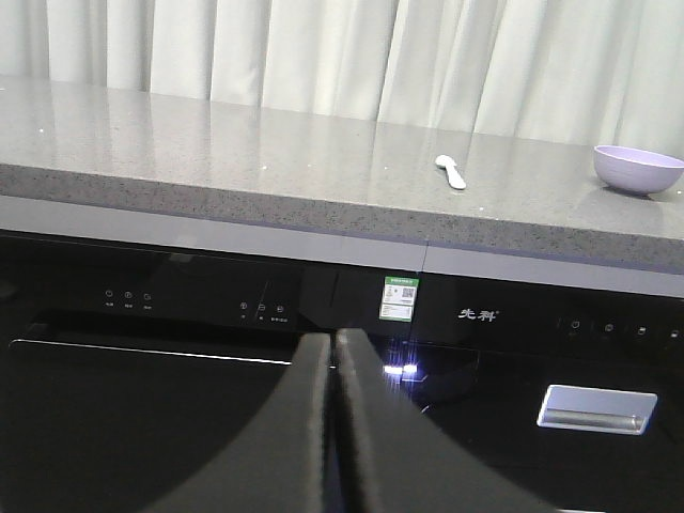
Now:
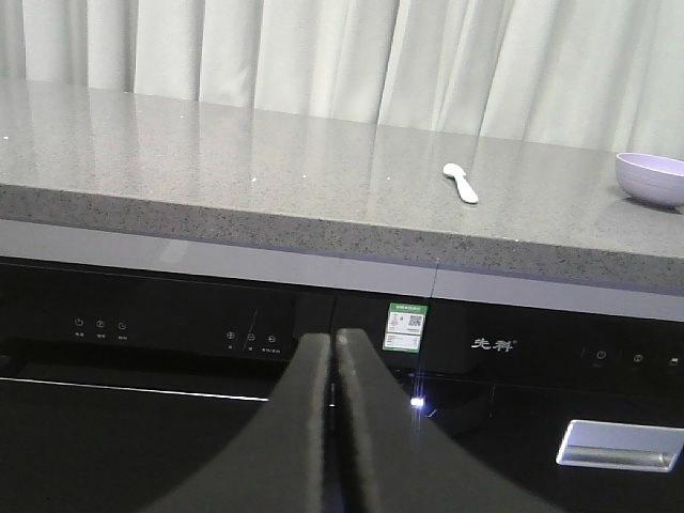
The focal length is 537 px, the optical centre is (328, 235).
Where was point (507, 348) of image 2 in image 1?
[490, 318]
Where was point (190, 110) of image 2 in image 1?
[203, 108]
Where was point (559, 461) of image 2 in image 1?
[539, 423]
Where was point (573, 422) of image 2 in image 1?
[551, 387]
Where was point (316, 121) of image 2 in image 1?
[320, 118]
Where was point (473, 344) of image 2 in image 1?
[460, 314]
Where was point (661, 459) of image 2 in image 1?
[633, 422]
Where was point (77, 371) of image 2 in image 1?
[107, 337]
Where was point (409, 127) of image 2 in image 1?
[407, 124]
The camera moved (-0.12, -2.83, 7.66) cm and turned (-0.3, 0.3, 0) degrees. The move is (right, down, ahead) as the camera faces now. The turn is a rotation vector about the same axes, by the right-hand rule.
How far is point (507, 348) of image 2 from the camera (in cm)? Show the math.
Match in image 1: (490, 318)
Lens distortion: small
Corrected for the turn = (490, 318) rotated by (0.3, -0.3, 0) degrees = (487, 315)
Disparity in y = 315 − 348 = -33 px
Pixels from centre = 315 − 235 = 80 px
Depth = (focal length × move down − pixels from centre × move ahead) ÷ disparity = (537 × (-2.83) − 80 × 7.66) ÷ (-33) = (-1519.71 − 612.8) ÷ (-33) = -2132.51 ÷ (-33) = 64.6 cm
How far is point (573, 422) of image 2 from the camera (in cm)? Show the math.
Match in image 1: (551, 387)
Lens distortion: small
Corrected for the turn = (551, 387) rotated by (0.3, -0.3, 0) degrees = (547, 384)
Disparity in y = 384 − 422 = -38 px
Pixels from centre = 384 − 235 = 149 px
Depth = (focal length × move down − pixels from centre × move ahead) ÷ disparity = (537 × (-2.83) − 149 × 7.66) ÷ (-38) = (-1519.71 − 1141.34) ÷ (-38) = -2661.05 ÷ (-38) = 70.0 cm
